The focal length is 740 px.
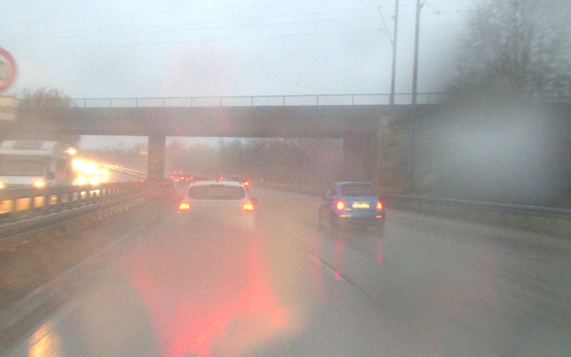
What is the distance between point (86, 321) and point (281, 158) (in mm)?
4965

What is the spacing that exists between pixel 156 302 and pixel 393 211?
9.35 m

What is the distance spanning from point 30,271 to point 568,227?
17381 mm

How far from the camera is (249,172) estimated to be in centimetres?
1451

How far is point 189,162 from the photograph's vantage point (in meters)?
14.4

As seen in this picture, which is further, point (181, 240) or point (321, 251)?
point (321, 251)

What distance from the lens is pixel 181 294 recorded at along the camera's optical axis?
14250 mm

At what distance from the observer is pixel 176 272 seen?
14.3 meters

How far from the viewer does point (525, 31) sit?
107 ft

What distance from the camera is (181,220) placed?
47.4 feet

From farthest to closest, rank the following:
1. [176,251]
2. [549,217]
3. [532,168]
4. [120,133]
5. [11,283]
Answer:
[532,168]
[549,217]
[176,251]
[120,133]
[11,283]

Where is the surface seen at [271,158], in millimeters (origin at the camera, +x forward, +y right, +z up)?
(14733, -290, 380)

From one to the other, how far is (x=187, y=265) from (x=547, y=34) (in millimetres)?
21443

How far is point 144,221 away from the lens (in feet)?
46.9

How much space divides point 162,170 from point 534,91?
23614mm

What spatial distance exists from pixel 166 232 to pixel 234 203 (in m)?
1.45

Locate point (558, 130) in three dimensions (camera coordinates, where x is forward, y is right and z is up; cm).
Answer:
(3082, 1123, 190)

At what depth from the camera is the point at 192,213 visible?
14.4 meters

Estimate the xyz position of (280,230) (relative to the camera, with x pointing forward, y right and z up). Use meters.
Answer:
(14.51, -0.10, -0.98)

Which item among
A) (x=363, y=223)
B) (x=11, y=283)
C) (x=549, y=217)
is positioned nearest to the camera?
(x=11, y=283)

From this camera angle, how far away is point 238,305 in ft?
47.1

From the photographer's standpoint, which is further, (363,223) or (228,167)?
(363,223)

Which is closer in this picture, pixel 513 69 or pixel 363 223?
pixel 363 223
